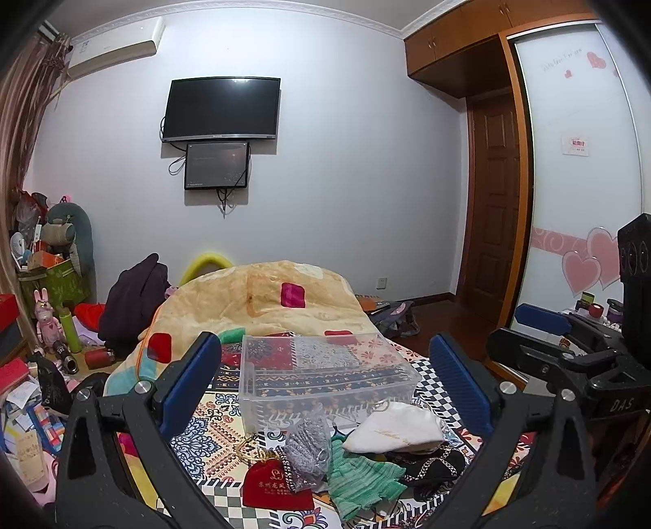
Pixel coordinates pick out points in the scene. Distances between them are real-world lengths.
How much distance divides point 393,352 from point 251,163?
1.420 meters

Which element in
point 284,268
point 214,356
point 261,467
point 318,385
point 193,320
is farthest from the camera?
point 284,268

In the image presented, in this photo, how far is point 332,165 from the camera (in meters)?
1.617

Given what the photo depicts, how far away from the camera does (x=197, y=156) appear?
124.1cm

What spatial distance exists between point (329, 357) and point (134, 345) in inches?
26.24

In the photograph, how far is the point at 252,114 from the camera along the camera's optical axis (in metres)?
1.282

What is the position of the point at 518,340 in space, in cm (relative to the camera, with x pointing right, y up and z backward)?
(9.8, -4.0, -9.5)

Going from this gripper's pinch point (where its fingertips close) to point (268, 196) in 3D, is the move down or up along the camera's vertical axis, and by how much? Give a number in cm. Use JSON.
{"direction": "up", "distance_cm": 45.5}

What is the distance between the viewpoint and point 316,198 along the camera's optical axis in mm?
1637

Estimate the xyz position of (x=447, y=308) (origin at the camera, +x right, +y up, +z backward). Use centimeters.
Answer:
(114.1, -43.0, -212.4)

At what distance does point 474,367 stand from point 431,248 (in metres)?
2.212

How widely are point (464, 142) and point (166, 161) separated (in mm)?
2491

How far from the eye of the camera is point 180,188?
1317 mm

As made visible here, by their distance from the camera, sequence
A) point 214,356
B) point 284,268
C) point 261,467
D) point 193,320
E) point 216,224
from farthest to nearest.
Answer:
1. point 216,224
2. point 284,268
3. point 193,320
4. point 261,467
5. point 214,356

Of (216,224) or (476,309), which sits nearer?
(216,224)

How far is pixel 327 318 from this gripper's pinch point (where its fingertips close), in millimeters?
666

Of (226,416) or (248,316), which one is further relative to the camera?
(248,316)

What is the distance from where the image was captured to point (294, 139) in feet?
4.875

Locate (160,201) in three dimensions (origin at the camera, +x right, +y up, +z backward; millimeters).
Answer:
(-1036, 386, -1289)

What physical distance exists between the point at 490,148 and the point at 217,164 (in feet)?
7.045

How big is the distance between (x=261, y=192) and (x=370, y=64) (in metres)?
1.361

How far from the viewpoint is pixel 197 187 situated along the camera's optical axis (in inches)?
51.03

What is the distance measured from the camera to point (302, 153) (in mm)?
1526

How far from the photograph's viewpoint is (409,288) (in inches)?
82.97

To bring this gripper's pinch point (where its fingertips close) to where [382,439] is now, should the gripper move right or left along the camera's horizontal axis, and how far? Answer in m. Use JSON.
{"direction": "right", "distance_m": 0.061}

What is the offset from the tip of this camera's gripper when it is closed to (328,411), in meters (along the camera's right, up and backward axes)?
(0.003, -0.162, -0.159)

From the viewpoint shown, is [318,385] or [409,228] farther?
[409,228]
